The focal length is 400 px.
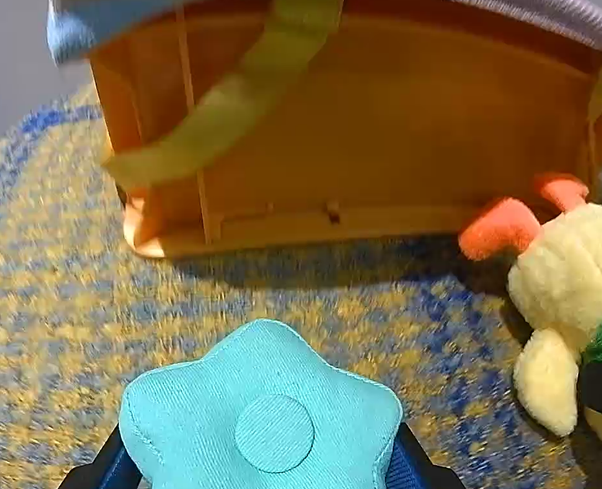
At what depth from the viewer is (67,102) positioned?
0.30m

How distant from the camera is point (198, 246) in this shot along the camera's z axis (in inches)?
7.01

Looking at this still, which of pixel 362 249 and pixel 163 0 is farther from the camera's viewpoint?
pixel 362 249

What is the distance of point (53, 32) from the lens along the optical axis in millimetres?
93

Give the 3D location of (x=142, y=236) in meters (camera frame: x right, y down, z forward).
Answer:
(-0.074, -0.006, 0.178)

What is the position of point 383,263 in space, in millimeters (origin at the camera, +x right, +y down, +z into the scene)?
(40, 9, 192)

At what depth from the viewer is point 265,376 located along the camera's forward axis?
9.8cm

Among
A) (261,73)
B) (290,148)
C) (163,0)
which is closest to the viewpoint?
(163,0)

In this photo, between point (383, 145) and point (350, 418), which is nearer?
point (350, 418)

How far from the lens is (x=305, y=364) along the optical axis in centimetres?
10.3

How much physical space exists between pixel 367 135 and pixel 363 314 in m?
0.08

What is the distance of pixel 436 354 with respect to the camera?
0.16 m

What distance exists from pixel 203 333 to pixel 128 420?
75 millimetres

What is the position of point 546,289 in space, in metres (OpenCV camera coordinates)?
(0.101, 0.013, 0.140)

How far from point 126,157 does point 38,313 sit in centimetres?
8.5

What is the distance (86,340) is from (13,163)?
0.602ft

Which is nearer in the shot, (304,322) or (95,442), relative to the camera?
(95,442)

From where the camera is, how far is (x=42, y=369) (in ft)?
0.44

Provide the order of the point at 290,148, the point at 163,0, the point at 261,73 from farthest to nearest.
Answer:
the point at 290,148, the point at 261,73, the point at 163,0

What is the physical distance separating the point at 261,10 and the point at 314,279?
0.12 m

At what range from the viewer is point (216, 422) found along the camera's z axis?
0.09 meters

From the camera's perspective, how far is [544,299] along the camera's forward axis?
0.14 meters

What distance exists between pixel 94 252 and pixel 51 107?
0.703 ft
